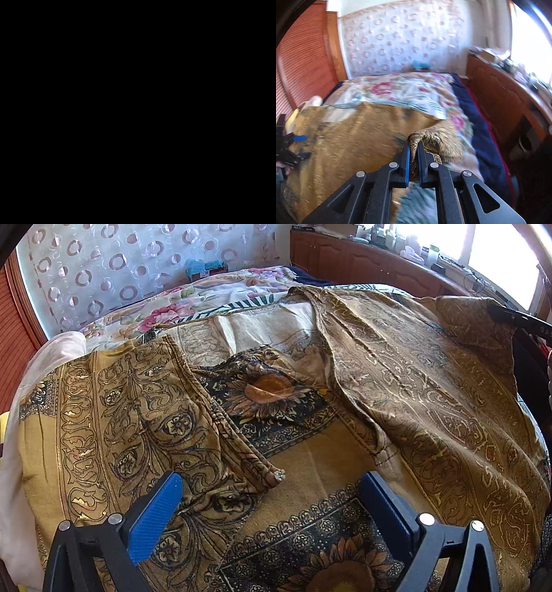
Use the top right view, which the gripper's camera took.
Measured in 3D, the distance from the flowered bedspread located at column 407, row 89 to the gold cloth located at column 348, row 134 is 78.3 centimeters.
From the lens, point column 407, row 30 is about 137.4 centimeters away.
As the crow flies, the wooden cabinet located at column 500, row 96 to point column 484, row 54 is 75.9 centimeters.
Measured from the camera, point column 340, row 147 is 23.3 centimeters away.
